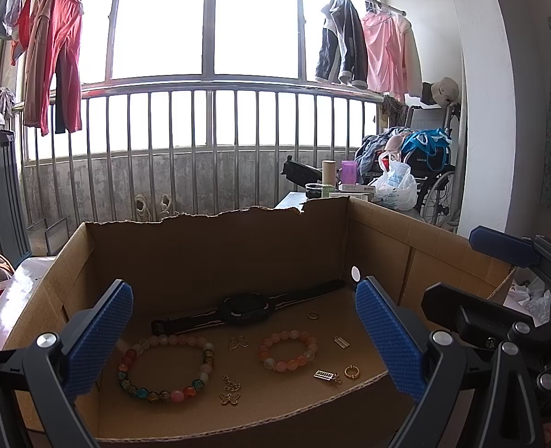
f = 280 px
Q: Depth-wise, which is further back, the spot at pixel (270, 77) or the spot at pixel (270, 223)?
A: The more distant is the spot at pixel (270, 77).
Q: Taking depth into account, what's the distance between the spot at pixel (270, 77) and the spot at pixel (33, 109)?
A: My estimate is 1660 mm.
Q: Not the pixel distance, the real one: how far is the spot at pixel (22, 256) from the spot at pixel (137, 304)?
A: The distance is about 1336 mm.
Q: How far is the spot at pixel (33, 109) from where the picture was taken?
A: Roughly 871 mm.
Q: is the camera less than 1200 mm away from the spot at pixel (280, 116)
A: no
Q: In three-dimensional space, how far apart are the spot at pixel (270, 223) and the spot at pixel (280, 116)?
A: Approximately 1803 mm.
